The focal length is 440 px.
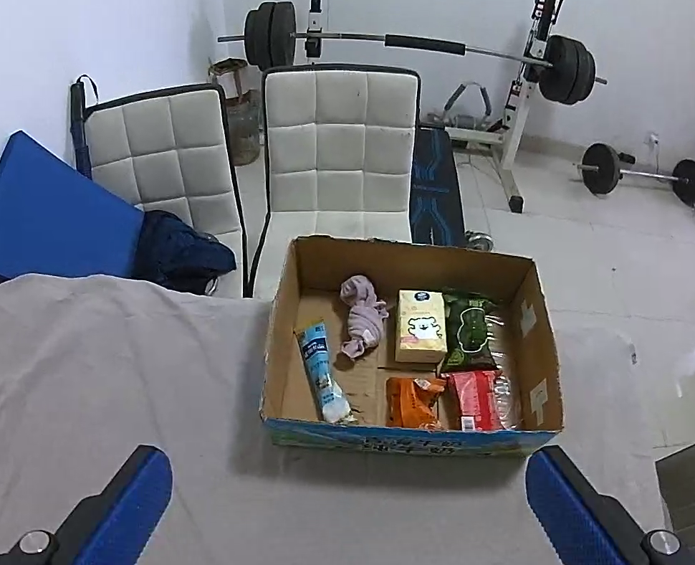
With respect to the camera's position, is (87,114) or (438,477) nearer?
(438,477)

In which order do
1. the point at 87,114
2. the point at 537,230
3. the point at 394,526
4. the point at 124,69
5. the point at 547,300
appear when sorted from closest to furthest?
the point at 394,526, the point at 87,114, the point at 124,69, the point at 547,300, the point at 537,230

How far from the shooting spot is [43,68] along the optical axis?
71.4 cm

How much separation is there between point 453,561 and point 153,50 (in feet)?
5.16

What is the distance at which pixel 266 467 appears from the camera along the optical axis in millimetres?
478

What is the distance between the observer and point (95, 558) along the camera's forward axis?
0.07m

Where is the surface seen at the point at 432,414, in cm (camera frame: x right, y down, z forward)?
(9.9, 15.2, 48.6)

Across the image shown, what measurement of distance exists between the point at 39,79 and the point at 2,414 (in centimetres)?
70.1

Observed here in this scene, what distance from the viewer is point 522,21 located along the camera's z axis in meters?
1.73

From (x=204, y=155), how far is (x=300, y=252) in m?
0.59

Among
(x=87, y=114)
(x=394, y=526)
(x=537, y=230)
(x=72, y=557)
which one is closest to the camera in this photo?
(x=72, y=557)

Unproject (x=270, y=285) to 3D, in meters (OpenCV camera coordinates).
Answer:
(-0.185, 0.005, 1.048)

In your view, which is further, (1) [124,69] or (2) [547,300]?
(2) [547,300]

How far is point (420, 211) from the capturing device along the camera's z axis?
1650 millimetres

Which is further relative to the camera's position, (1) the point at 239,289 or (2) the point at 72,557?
(1) the point at 239,289

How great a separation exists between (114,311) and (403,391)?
17.37 inches

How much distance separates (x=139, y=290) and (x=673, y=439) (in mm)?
1704

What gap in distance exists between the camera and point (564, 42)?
4.912 feet

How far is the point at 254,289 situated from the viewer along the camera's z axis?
1.03 meters

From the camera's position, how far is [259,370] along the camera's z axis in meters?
0.56

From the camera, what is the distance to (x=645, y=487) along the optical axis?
1.491ft

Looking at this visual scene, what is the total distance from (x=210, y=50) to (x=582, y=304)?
6.345 feet

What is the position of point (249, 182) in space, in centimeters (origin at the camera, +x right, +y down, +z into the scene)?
(-44.4, -46.1, 194.2)
